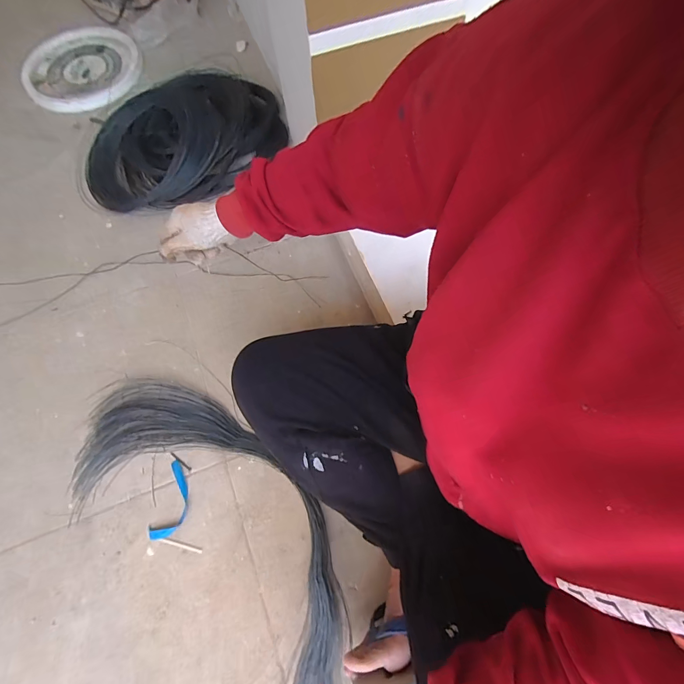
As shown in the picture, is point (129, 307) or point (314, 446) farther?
point (129, 307)

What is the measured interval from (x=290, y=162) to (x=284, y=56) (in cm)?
23.3

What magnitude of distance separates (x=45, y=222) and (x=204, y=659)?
87.1 centimetres

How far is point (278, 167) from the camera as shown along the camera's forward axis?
40.0cm

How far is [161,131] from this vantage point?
2.431 ft

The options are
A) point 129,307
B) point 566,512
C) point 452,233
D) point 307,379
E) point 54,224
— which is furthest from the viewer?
point 54,224

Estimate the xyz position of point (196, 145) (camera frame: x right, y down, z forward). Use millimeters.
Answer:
(-292, -396, 695)

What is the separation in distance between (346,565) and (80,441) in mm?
500

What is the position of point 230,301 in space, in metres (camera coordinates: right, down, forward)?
(-0.221, -0.081, 0.685)

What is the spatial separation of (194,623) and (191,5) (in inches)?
49.87

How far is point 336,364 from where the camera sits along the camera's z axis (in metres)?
0.435

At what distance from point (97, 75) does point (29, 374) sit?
735 mm

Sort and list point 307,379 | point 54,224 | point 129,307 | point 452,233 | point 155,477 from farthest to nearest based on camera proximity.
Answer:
point 54,224 → point 129,307 → point 155,477 → point 307,379 → point 452,233

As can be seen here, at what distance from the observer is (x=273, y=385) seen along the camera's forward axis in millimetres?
422

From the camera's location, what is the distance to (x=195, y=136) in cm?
69.4

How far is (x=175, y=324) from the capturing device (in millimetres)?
664

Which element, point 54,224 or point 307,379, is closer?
point 307,379

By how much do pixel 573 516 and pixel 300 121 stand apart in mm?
731

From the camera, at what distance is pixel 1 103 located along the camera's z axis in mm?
825

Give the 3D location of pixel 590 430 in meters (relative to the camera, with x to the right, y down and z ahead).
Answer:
(0.138, 0.049, 0.191)

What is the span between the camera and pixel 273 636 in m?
0.514

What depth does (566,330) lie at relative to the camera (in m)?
0.184

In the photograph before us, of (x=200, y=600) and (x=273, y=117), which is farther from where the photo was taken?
(x=273, y=117)
